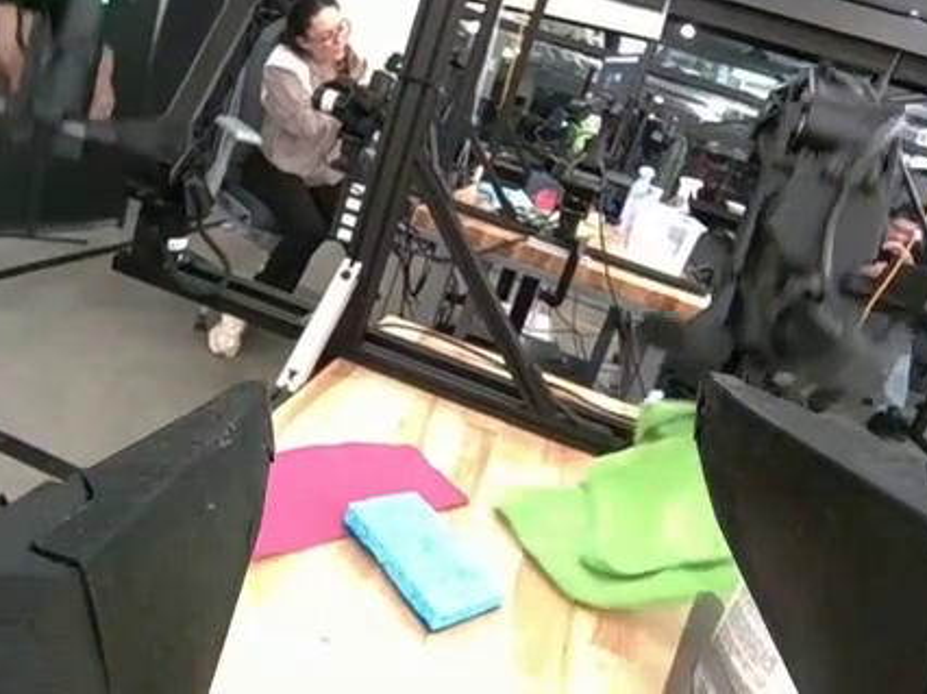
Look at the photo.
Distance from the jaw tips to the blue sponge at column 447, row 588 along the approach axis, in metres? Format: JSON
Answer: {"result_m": 0.252}
